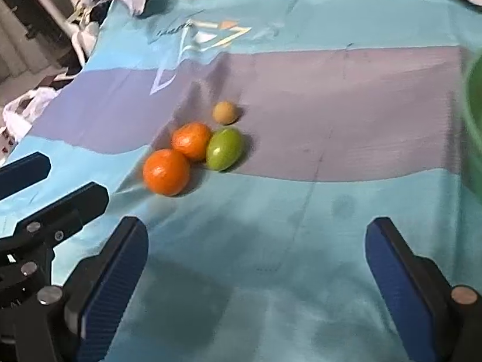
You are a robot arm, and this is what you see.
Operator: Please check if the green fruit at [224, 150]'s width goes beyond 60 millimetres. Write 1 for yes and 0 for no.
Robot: 0
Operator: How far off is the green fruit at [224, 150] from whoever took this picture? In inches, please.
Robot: roughly 13.1 inches
